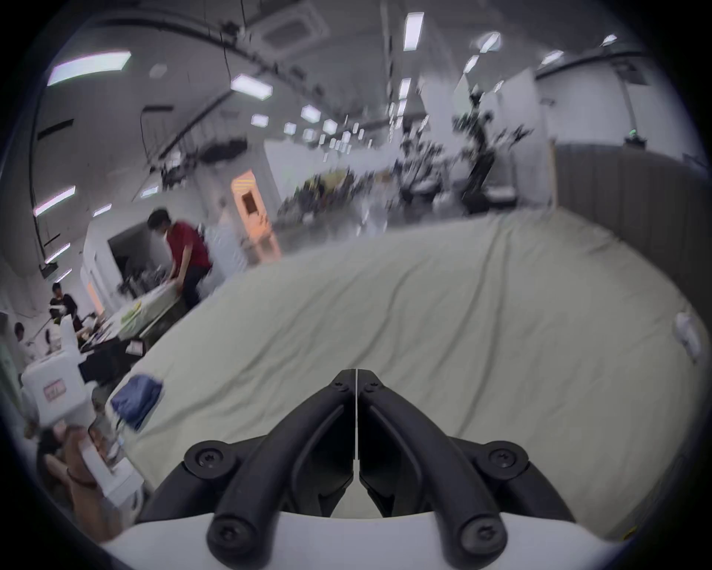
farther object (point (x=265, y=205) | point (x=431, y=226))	Point (x=265, y=205).
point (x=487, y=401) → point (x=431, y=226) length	0.84 metres.
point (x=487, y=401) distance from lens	0.22 metres.
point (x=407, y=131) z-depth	3.18 metres.
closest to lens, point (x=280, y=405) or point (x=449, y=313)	Point (x=280, y=405).
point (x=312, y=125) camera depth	6.27 metres.
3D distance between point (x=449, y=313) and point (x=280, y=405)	0.35 metres.
